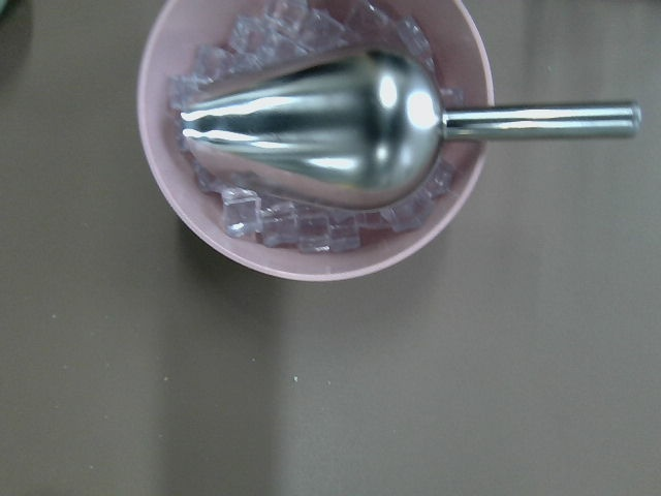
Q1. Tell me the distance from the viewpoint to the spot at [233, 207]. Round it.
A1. It's about 30 centimeters away.

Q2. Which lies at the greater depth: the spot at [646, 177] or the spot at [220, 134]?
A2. My answer is the spot at [646, 177].

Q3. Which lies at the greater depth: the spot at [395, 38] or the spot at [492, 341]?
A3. The spot at [492, 341].

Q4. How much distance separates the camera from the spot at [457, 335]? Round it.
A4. Its depth is about 36 centimeters.

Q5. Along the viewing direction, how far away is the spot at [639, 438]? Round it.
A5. It's roughly 36 centimeters from the lens.

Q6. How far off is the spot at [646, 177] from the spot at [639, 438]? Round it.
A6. Straight line: 20 centimeters.

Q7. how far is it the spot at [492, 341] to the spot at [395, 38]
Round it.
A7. Approximately 23 centimeters.

